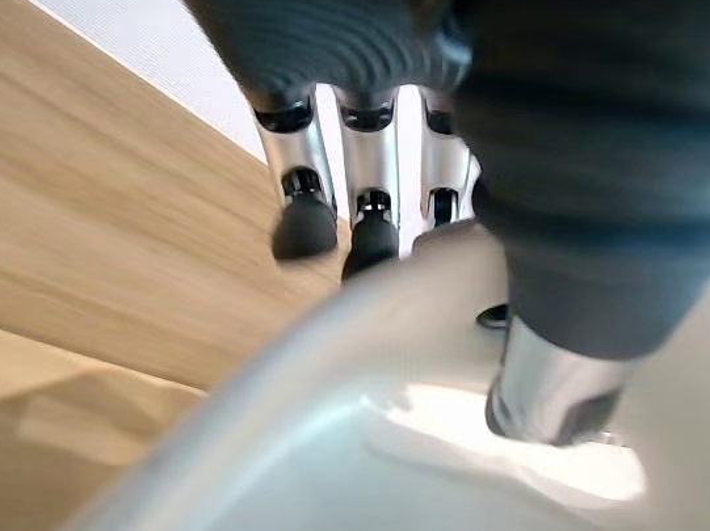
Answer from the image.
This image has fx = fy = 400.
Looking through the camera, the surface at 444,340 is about nine centimetres away.
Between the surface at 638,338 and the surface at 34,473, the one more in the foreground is the surface at 638,338.
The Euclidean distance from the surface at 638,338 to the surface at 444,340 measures four centimetres.
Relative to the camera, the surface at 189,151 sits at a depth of eleven centimetres.
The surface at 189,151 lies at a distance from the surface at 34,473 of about nine centimetres.
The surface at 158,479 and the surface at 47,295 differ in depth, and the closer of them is the surface at 158,479.
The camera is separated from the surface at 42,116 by nine centimetres.
